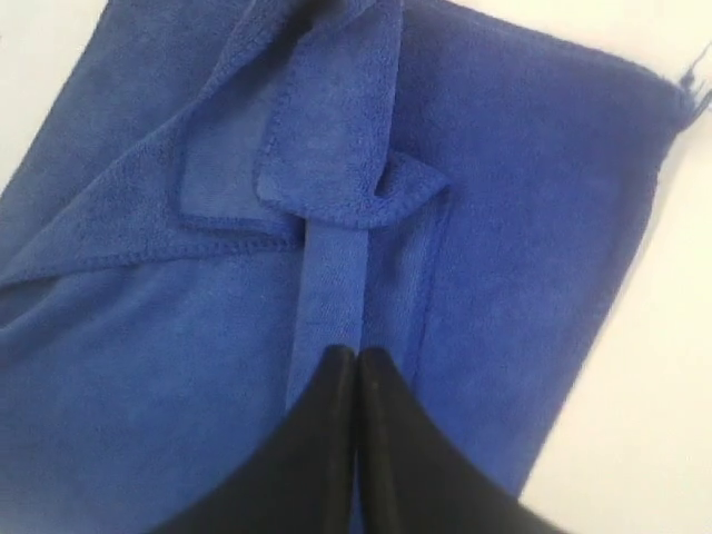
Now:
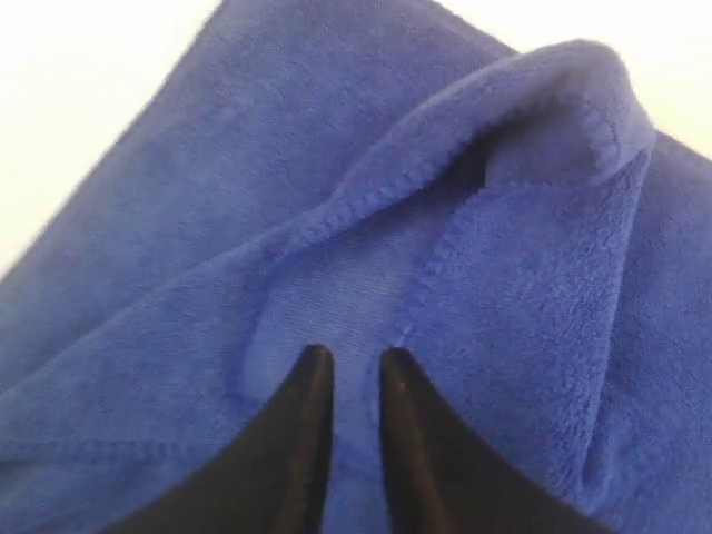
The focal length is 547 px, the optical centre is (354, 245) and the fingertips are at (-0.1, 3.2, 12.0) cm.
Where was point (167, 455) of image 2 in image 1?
[141, 259]
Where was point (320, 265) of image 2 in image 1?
[220, 122]
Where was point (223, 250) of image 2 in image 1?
[154, 128]
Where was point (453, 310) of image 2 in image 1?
[297, 123]
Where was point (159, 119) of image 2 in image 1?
[96, 52]
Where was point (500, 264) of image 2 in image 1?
[319, 86]
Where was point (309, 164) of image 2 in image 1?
[204, 62]
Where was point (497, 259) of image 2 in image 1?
[318, 84]
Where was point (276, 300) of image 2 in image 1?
[194, 151]
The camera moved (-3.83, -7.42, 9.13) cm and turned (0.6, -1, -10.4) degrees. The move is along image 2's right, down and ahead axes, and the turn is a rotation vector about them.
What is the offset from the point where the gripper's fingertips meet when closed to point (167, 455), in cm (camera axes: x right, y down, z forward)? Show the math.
In image 1: (141, 259)
Lens distortion: small
Corrected for the turn = (141, 259) rotated by (-0.6, 1, 10.4) degrees = (152, 227)
Parallax in y = 227 − 455 = -228 px
Pixels from centre = 227 − 245 = -18 px
Depth = (focal length × move down − pixels from centre × move ahead) ÷ parallax = (547 × (-7.42) − (-18) × 9.13) ÷ (-228) = (-4058.74 − (-164.34)) ÷ (-228) = -3894.4 ÷ (-228) = 17.1 cm
Right of the camera = (x − centre x) × depth ÷ focal length = (167 − 354) × 17.1 ÷ 547 = -5.8 cm
Down from the camera = (y − centre y) × depth ÷ focal length = (455 − 245) × 17.1 ÷ 547 = 6.6 cm
Offset = (right, down, depth) − fingertips = (-5.8, 6.6, 17.1) − (-0.1, 3.2, 12.0) = (-5.7, 3.4, 5.1) cm
Between the fingers? no
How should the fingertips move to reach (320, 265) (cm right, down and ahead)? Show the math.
In image 1: (220, 122)
Lens distortion: small
Corrected for the turn = (220, 122) rotated by (-0.6, 1, 10.4) degrees = (254, 107)
Parallax in y = 107 − 265 = -158 px
Pixels from centre = 107 − 245 = -138 px
Depth = (focal length × move down − pixels from centre × move ahead) ÷ parallax = (547 × (-7.42) − (-138) × 9.13) ÷ (-158) = (-4058.74 − (-1259.94)) ÷ (-158) = -2798.8 ÷ (-158) = 17.7 cm
Right of the camera = (x − centre x) × depth ÷ focal length = (320 − 354) × 17.7 ÷ 547 = -1.1 cm
Down from the camera = (y − centre y) × depth ÷ focal length = (265 − 245) × 17.7 ÷ 547 = 0.6 cm
Offset = (right, down, depth) − fingertips = (-1.1, 0.6, 17.7) − (-0.1, 3.2, 12.0) = (-1.0, -2.6, 5.7) cm
Between the fingers? no
